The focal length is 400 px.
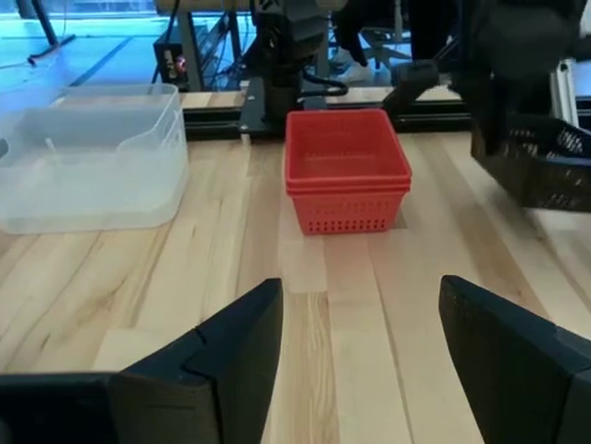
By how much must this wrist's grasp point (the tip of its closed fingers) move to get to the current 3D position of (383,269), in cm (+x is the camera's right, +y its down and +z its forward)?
(6.2, 2.3, 24.9)

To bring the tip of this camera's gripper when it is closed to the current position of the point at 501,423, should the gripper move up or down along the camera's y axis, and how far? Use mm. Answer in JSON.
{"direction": "down", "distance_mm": 18}

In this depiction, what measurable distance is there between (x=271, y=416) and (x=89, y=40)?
450.2 cm

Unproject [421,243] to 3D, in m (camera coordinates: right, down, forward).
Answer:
(0.124, 0.021, 0.382)

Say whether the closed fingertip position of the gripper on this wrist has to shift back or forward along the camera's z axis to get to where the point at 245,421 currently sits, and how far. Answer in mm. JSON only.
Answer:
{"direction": "back", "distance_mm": 34}

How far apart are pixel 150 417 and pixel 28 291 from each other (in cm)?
38.2

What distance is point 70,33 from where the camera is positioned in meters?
3.916

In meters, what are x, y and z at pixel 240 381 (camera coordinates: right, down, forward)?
(-0.010, 0.028, 0.071)

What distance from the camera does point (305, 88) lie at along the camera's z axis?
2.034ft

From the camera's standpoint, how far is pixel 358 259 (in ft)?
1.206

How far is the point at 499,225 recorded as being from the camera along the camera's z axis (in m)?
0.395

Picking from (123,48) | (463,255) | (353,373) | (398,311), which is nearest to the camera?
(353,373)

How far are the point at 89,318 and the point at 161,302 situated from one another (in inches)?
2.23

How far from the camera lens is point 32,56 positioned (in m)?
3.516

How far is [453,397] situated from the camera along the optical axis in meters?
0.258

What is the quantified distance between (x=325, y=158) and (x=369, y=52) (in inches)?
111.00

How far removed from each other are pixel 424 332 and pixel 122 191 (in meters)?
0.301

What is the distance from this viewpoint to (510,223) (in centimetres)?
39.6

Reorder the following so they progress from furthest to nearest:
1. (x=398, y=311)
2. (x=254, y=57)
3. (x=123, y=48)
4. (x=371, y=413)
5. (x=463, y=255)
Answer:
(x=123, y=48) → (x=254, y=57) → (x=463, y=255) → (x=398, y=311) → (x=371, y=413)

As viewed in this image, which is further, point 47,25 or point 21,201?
point 47,25

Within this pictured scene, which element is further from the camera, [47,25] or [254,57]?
[47,25]

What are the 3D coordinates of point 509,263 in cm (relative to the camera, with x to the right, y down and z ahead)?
(19.8, 3.8, 35.3)

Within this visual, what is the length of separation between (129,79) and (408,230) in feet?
10.221

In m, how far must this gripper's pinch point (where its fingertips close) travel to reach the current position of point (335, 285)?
0.239

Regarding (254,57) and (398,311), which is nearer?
(398,311)

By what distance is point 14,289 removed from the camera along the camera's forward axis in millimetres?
361

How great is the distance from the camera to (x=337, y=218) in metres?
0.384
